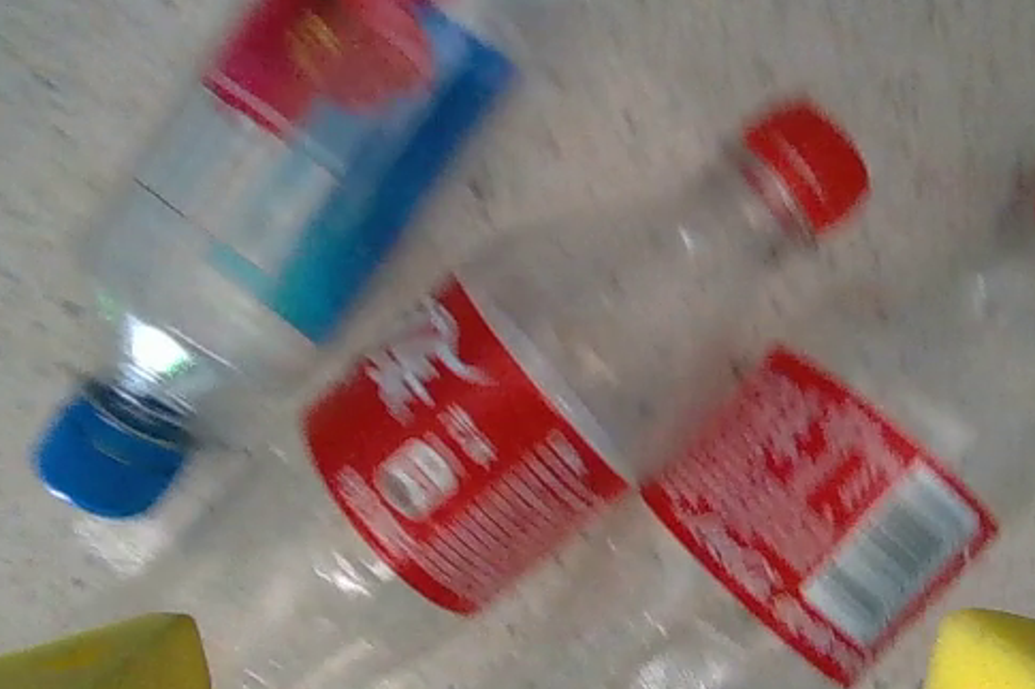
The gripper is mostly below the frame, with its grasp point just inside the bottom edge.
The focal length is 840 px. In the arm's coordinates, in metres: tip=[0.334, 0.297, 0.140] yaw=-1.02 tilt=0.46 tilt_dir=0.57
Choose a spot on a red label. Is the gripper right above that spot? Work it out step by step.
Red label: pixel (449, 459)
Where the gripper would land: (569, 518)
Offset right in the picture ≈ -0.023 m
Offset up in the picture ≈ 0.013 m
Picture right, in the arm's axes = (cos(yaw), sin(yaw)) = (cos(-1.02), sin(-1.02)) = (0.523, -0.852)
Picture up, in the arm's axes = (-sin(yaw), cos(yaw)) = (0.852, 0.523)
Move = offset right * picture right + offset up * picture up = -0.023 * (0.523, -0.852) + 0.013 * (0.852, 0.523) = (-0.001, 0.026) m
New position = tip + move = (0.334, 0.297) + (-0.001, 0.026) = (0.333, 0.323) m
Distance to move = sqrt((-0.001)^2 + 0.026^2) = 0.026 m
Lined up (within 0.02 m)? 0.026 >= 0.02, so no
